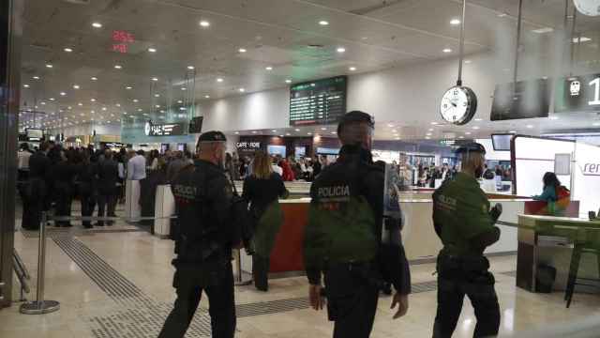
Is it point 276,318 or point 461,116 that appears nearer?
point 276,318

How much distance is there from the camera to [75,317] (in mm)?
4422

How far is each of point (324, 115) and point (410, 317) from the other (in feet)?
35.0

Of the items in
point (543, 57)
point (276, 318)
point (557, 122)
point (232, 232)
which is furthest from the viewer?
point (557, 122)

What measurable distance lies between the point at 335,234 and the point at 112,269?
4881 millimetres

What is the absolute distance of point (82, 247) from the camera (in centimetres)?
778

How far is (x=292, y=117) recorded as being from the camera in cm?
1670

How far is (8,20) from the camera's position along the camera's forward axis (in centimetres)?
453

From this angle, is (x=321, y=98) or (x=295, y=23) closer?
(x=295, y=23)

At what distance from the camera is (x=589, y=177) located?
1325cm

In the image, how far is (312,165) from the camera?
55.8ft

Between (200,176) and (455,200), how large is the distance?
4.98ft

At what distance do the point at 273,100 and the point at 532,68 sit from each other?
33.0 ft

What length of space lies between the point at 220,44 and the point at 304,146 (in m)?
13.3

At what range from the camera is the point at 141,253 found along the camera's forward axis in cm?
741

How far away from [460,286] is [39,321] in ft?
11.3

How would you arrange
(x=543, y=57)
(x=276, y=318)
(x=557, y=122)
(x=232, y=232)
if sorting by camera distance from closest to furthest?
(x=232, y=232) → (x=276, y=318) → (x=543, y=57) → (x=557, y=122)

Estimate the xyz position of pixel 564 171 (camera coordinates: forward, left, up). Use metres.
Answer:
(12.85, -6.74, -0.06)

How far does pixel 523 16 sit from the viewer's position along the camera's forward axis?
27.2 feet

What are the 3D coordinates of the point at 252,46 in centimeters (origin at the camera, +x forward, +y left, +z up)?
(1141, 107, 277)

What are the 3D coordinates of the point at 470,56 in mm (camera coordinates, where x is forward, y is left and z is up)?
(11188, -3772, 2484)

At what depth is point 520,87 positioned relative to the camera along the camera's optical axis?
795cm
